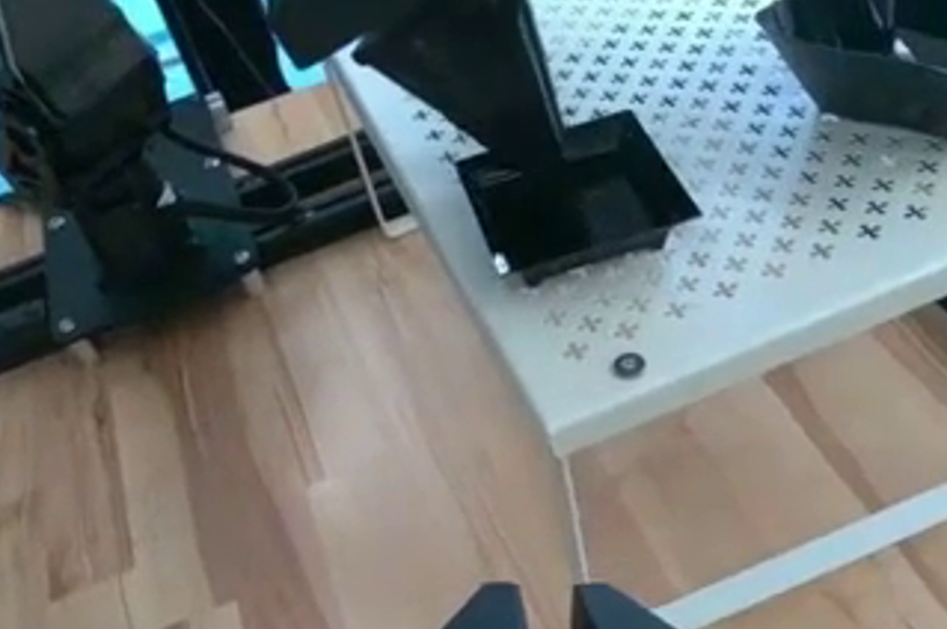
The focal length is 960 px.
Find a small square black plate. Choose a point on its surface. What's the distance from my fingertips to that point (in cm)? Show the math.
Where the fingertips would meet: at (559, 619), depth ~ 10.9 cm
Small square black plate: at (598, 215), depth ~ 30.7 cm
Forward = object depth - fingertip depth = 30.7 - 10.9 = 19.8 cm
Right of the fingertips ~ 3.2 cm
Down from the fingertips ~ -9.5 cm
Total distance = sqrt(forward**2 + right**2 + down**2) = sqrt(19.8**2 + 3.2**2 + (-9.5)**2) = 22.2 cm
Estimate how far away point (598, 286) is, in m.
0.294
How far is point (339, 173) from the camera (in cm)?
60.2
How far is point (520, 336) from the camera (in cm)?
28.7
